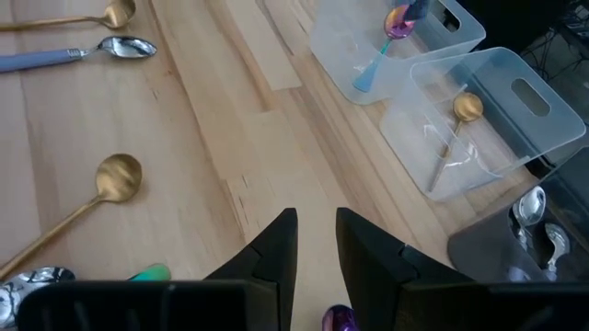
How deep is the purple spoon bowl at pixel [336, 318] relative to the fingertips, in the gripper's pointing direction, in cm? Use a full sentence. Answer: The forward distance from the fingertips along the approach axis to the purple spoon bowl at pixel [336, 318] is 6.8cm.
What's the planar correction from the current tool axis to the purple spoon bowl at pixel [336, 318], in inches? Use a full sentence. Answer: Aligning the claw with the purple spoon bowl at pixel [336, 318] in gripper coordinates takes 0.8in right and 4.8in down.
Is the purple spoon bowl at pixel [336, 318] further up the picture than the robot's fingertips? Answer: No.
